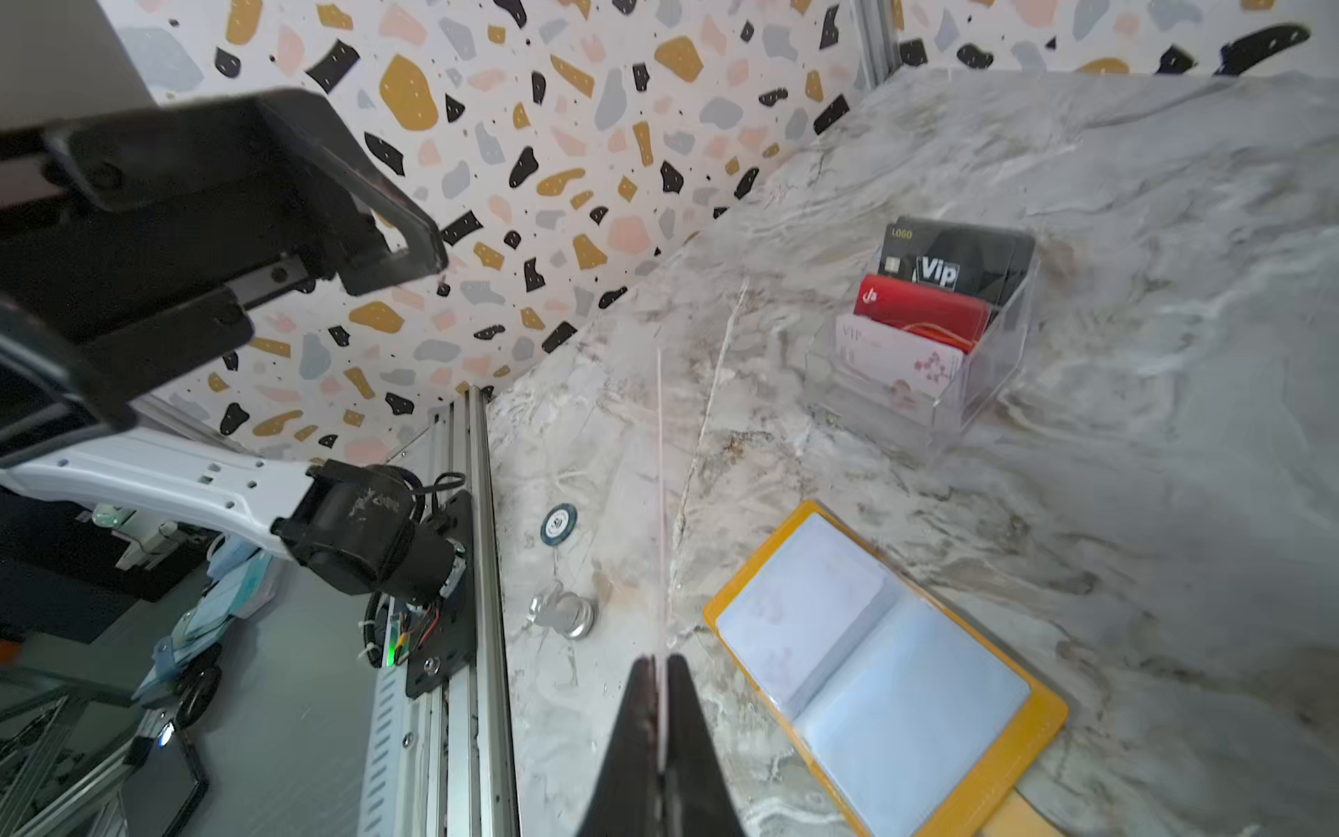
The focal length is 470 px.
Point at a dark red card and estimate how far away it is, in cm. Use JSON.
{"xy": [950, 318], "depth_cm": 28.8}
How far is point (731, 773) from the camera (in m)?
0.255
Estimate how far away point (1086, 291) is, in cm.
31.2
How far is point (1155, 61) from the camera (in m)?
0.405
